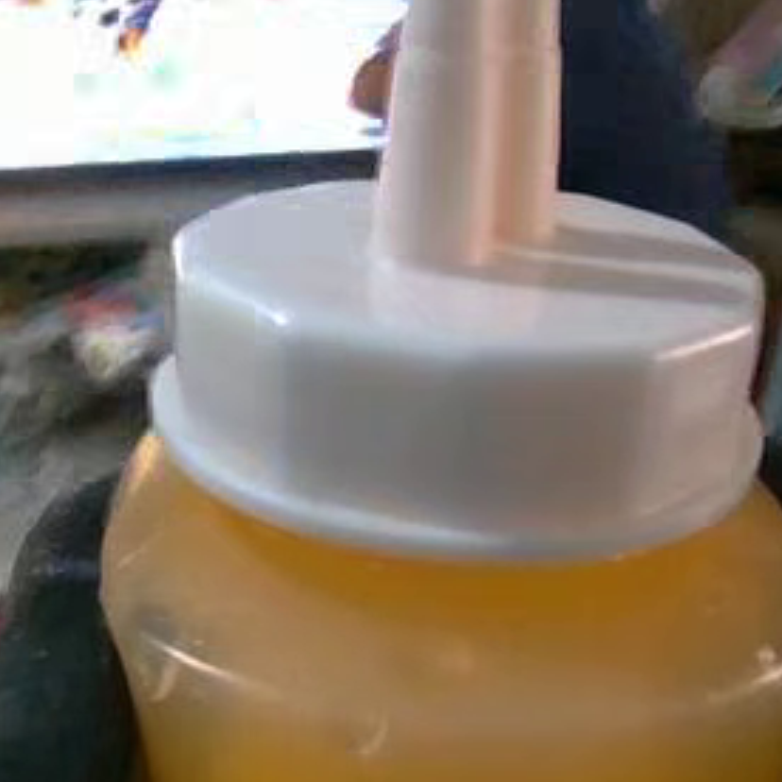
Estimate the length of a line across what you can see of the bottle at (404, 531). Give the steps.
Physical size ≈ 3.8 cm
Edges: (103, 584), (754, 470)
Size in the image = √((754 - 103)² + (584 - 470)²) = 661 px
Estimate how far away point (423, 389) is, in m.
0.056
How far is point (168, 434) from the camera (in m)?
0.066
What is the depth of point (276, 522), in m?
0.061
